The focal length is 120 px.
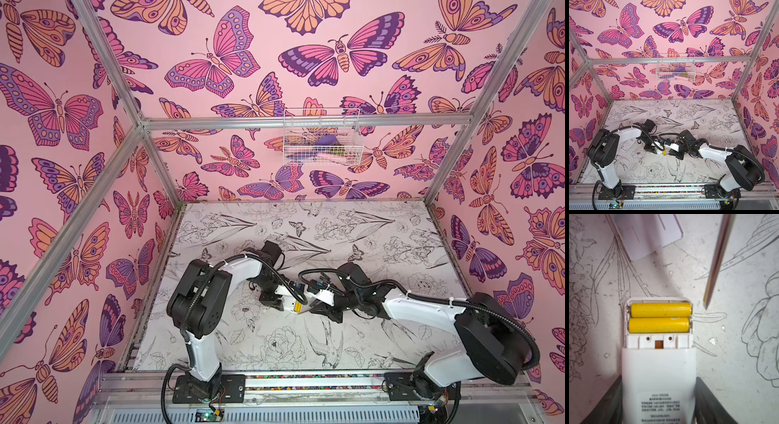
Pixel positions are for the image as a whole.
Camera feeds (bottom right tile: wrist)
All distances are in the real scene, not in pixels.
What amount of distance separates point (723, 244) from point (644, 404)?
13.2cm

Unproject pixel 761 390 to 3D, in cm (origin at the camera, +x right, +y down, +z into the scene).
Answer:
(7.6, 5.9, 11.6)

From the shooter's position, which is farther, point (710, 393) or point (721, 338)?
point (721, 338)

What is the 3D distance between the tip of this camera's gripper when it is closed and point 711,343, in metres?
0.055

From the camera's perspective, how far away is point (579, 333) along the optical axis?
86 mm

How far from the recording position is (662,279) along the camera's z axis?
0.319 feet

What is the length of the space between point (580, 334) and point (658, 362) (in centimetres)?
6.7

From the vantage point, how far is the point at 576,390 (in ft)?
0.286

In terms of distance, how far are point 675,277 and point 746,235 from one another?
71 millimetres

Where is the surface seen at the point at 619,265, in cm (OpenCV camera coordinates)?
(-4.4, -4.1, 9.1)

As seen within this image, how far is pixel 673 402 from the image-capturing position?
8.2 cm

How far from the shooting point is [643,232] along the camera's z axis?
9.2 cm

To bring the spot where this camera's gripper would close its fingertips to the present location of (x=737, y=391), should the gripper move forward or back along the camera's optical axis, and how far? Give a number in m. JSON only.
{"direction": "forward", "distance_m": 0.018}

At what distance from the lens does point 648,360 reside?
79mm

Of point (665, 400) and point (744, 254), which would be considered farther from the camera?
point (744, 254)

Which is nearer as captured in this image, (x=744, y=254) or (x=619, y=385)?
(x=619, y=385)

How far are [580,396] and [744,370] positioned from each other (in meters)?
0.140

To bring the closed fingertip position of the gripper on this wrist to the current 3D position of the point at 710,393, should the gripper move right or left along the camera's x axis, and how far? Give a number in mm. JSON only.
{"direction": "right", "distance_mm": 35}

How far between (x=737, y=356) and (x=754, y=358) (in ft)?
0.053

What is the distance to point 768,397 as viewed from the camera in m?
0.117

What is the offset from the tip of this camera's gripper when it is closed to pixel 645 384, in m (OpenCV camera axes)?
(-0.007, -0.008, -0.016)

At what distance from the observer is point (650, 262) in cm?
9.5

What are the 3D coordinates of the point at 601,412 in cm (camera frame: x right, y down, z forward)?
(-3.8, 4.6, 5.8)

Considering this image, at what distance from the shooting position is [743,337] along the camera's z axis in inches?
4.39

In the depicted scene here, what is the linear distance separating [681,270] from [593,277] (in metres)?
0.072
